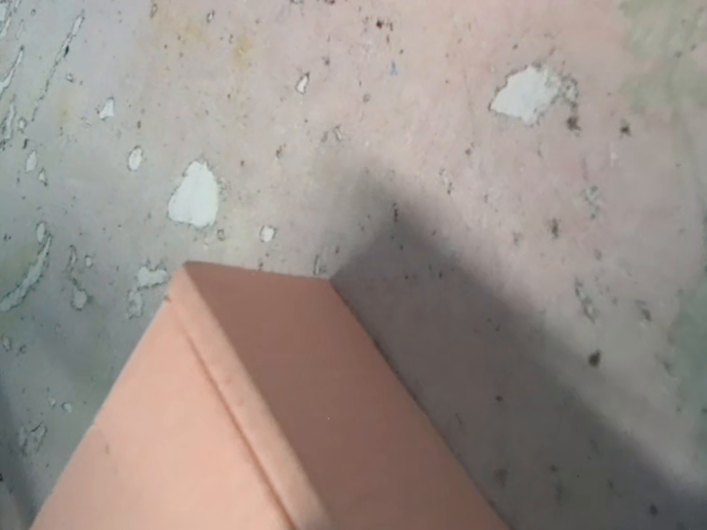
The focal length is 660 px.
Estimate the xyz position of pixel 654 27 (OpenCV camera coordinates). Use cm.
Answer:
(5.3, -3.9, 10.7)

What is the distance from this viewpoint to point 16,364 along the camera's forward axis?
9.85 inches

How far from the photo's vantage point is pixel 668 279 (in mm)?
106

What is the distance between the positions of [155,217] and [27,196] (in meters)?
0.077

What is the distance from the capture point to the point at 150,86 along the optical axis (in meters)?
0.205

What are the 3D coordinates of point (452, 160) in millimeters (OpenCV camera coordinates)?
(21, -20, 134)

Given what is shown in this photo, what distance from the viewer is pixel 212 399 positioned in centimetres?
11.8

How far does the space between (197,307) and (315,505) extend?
0.041 metres

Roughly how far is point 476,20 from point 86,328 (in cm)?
15.5

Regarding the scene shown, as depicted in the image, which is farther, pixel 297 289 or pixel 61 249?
pixel 61 249

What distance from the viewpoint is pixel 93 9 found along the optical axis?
0.228 metres

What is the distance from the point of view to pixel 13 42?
26.5 centimetres

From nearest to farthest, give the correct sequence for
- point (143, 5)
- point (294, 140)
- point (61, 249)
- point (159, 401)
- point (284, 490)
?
point (284, 490)
point (159, 401)
point (294, 140)
point (143, 5)
point (61, 249)

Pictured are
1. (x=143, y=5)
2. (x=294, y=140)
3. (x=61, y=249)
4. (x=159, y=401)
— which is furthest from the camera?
(x=61, y=249)

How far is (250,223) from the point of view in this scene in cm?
17.3

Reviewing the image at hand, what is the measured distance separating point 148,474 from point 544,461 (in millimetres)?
72

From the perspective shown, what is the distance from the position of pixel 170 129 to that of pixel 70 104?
58 millimetres

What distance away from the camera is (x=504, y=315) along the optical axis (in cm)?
12.6

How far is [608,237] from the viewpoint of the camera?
0.112 meters

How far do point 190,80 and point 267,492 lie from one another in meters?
0.122

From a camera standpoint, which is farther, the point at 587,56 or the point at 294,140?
the point at 294,140

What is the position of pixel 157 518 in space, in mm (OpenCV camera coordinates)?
(-33, 41, 125)

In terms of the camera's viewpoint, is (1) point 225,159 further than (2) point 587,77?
Yes
